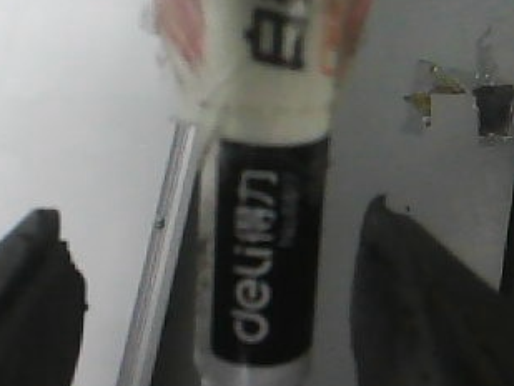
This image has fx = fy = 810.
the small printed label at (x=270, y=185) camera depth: 9 cm
